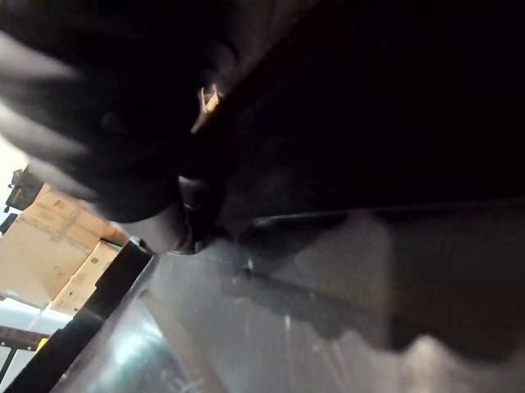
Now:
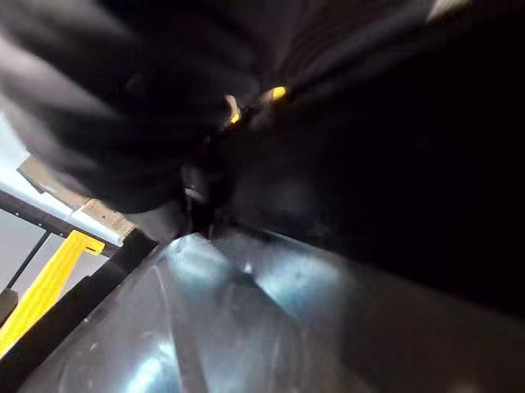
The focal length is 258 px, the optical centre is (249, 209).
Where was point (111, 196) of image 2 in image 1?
on the gripper
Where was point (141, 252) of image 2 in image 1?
on the gripper
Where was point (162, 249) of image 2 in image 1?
on the gripper
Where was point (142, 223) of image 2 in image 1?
on the gripper
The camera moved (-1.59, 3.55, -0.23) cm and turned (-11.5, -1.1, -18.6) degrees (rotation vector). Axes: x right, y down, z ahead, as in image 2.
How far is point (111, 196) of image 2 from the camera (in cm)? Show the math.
In image 1: it moves with the camera, so can't triangulate
Depth by eye ~ 6.9 cm
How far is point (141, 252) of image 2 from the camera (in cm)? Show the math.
In image 1: it moves with the camera, so can't triangulate
Depth by eye ~ 13.1 cm
